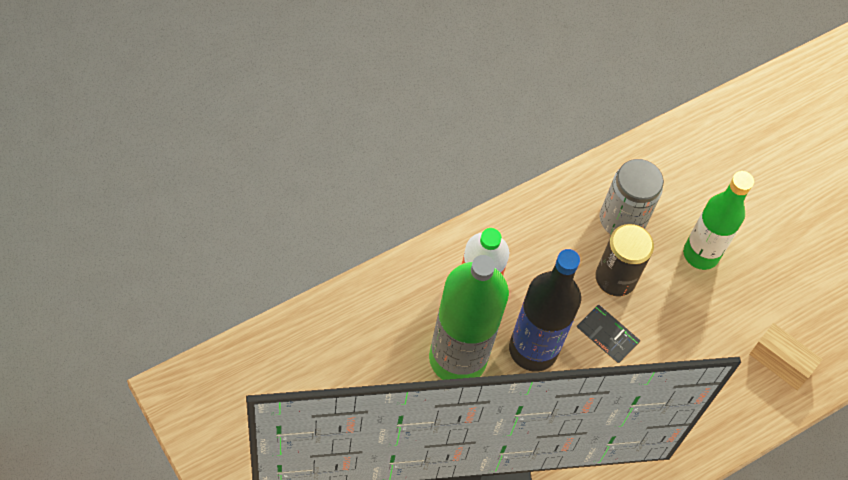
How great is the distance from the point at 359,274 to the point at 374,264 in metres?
0.03

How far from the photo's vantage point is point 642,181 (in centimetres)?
212.5

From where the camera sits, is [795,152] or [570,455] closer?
[570,455]

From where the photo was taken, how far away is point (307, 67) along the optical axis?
10.786 ft

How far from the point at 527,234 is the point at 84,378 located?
1.13m

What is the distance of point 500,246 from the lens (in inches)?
80.68

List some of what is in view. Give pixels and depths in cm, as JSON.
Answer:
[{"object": "card", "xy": [608, 333], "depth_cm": 214.9}, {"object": "block", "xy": [785, 356], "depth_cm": 210.2}]

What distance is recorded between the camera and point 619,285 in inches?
84.31

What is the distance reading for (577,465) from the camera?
1.93m

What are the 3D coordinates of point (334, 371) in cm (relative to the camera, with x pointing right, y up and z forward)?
(-13.2, -19.4, 208.5)

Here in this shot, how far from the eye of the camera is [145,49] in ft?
10.74

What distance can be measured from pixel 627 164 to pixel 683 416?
48.4cm

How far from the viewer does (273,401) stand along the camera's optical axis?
5.173 feet

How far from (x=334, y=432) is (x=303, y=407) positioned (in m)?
0.10

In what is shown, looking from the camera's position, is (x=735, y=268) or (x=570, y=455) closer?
(x=570, y=455)

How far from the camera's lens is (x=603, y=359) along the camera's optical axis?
6.988ft

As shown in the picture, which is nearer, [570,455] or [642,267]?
[570,455]

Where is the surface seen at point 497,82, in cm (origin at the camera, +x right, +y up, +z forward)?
(17.2, 36.9, 331.3)
